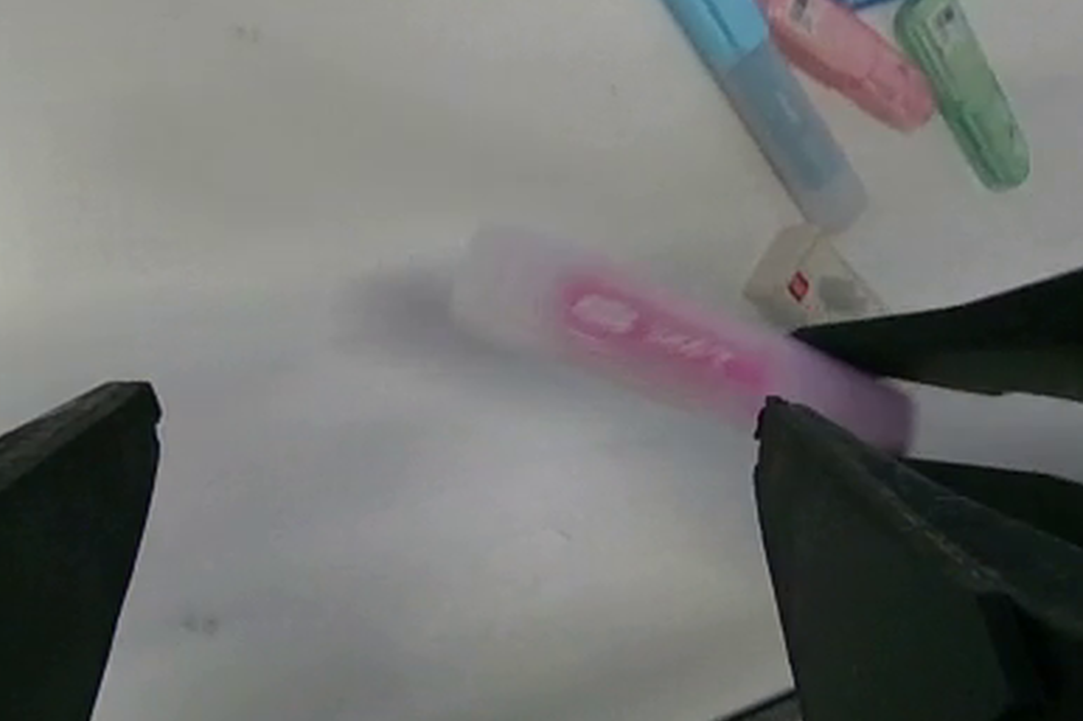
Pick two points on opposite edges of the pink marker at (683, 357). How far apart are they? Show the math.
Real size ≈ 2.1 cm
Endpoints: (670, 398), (701, 305)
Size in the image = √((701 - 670)² + (398 - 305)²) = 98 px
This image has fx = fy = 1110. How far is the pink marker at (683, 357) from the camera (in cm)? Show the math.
Distance = focal length · real size / size in the image = 1110 · 2.1 / 98 = 23.8 cm
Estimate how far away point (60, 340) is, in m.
0.279
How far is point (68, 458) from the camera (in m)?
0.121
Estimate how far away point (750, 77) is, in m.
0.368
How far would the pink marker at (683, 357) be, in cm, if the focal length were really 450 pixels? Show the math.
Distance = focal length · real size / size in the image = 450 · 2.1 / 98 = 9.6 cm
